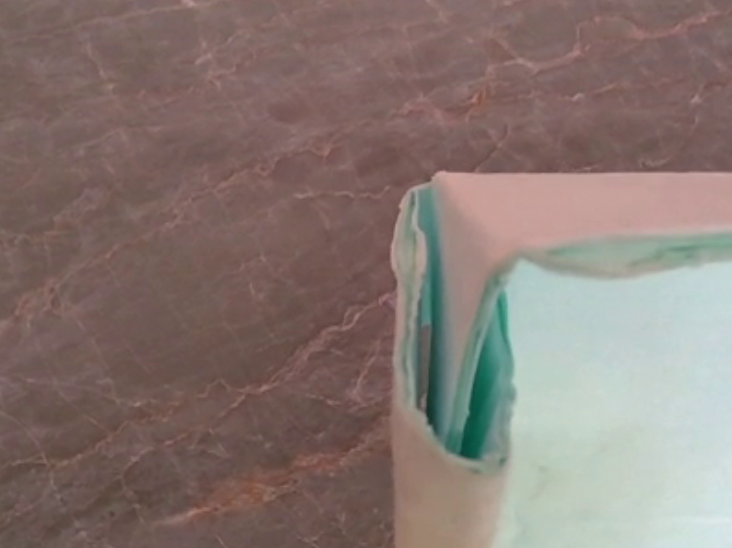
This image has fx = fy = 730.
Q: Looking at this photo, what's the depth of the spot at pixel (x=539, y=326)?
A: around 8.5 cm
Q: Which is further off, the spot at pixel (x=144, y=412) or the spot at pixel (x=148, y=217)?
A: the spot at pixel (x=148, y=217)
Q: At what distance from the camera does the spot at pixel (x=377, y=124) appear?
A: around 28.7 cm
Q: Has the spot at pixel (x=357, y=184) got more than 70 cm of space between it and the camera? Reply YES or NO.
A: NO
Q: How far is the spot at pixel (x=607, y=256) from where the picture was taken?
A: around 6.3 cm
